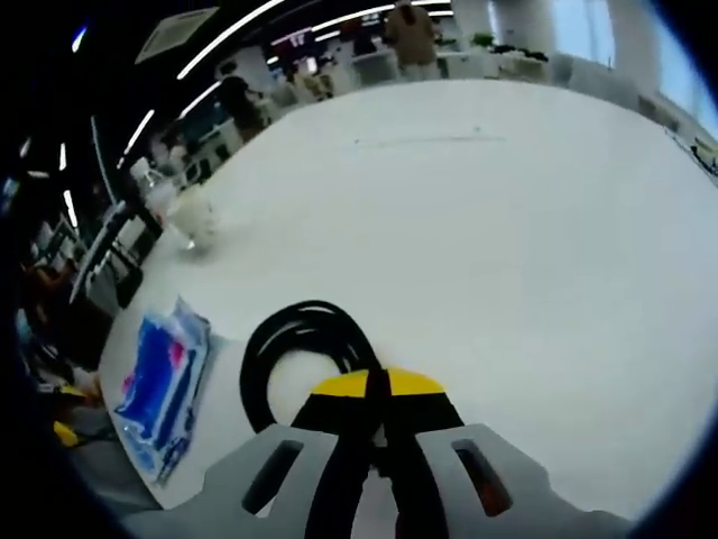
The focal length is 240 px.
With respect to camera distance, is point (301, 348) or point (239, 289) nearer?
point (301, 348)

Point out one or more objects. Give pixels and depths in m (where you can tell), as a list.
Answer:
- paper cup (193, 213): 0.238 m
- white table (516, 225): 0.169 m
- blurred bottle (149, 183)
- coiled black cable (294, 344)

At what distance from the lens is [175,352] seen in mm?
160

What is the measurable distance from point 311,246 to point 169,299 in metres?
0.235

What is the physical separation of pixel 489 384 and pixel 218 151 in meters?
4.488

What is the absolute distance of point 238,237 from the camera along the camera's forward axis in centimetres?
27.6

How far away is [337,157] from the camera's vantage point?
13.36 inches

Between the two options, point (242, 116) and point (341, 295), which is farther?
point (242, 116)

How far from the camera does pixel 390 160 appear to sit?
289 millimetres

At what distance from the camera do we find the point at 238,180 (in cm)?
43.7

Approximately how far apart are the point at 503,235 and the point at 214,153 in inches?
173.18

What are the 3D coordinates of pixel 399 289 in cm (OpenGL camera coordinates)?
(2.2, -1.8, -16.5)

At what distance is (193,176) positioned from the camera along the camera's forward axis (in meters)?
2.547

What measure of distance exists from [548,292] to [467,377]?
0.266 feet

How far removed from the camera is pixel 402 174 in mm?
258

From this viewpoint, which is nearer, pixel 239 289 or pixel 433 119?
pixel 239 289

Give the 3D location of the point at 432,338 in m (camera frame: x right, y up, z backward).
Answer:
(0.039, -0.045, -0.136)

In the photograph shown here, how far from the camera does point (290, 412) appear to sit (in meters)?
0.126
